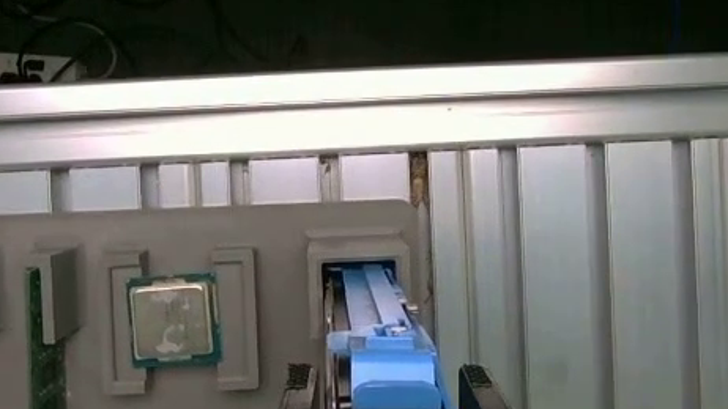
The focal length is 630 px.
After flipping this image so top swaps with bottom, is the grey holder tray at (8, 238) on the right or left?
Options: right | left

left

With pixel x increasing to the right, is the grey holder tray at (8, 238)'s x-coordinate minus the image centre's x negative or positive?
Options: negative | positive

negative

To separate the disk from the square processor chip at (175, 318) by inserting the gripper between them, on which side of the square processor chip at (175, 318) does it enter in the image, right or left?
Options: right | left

right

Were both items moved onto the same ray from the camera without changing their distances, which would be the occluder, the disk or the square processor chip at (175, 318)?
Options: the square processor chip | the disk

the disk

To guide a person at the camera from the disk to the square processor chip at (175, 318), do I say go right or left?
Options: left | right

left

